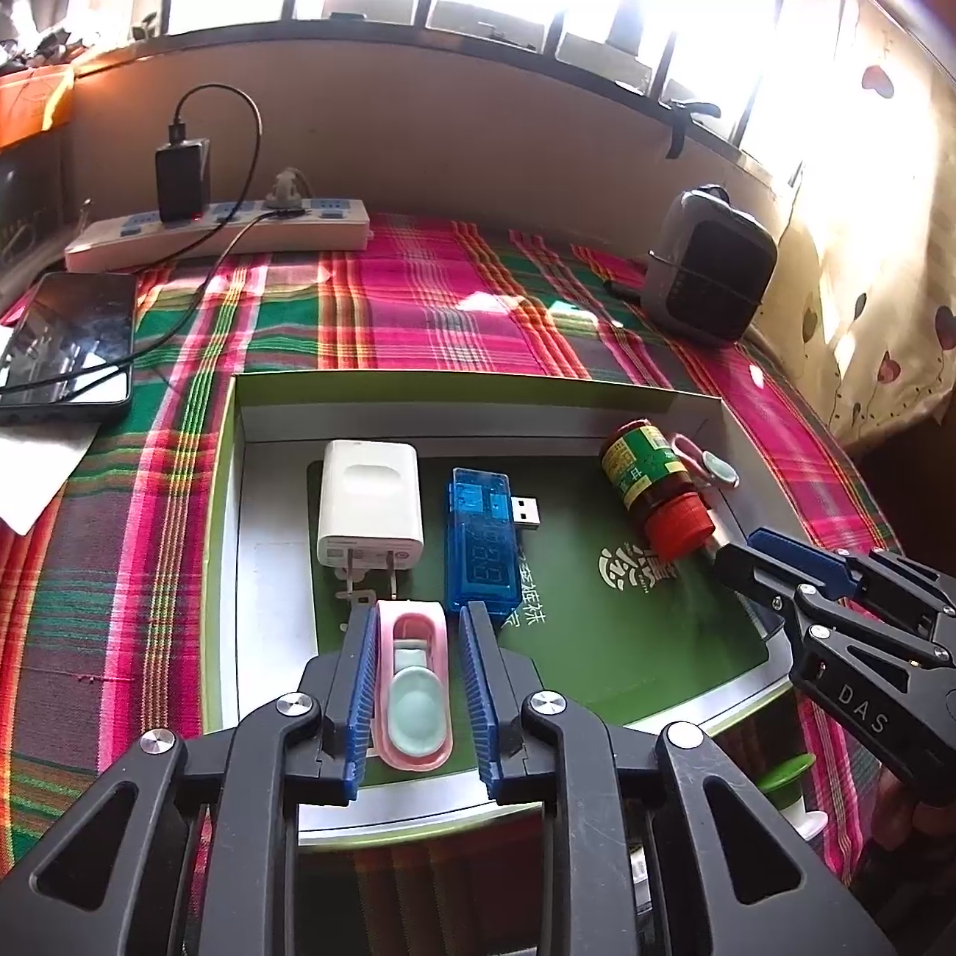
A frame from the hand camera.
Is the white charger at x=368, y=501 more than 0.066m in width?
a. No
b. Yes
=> a. No
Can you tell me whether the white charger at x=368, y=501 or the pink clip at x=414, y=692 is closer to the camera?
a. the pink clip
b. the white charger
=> a. the pink clip
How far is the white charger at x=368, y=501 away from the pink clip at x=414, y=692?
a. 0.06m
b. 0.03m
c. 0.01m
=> a. 0.06m
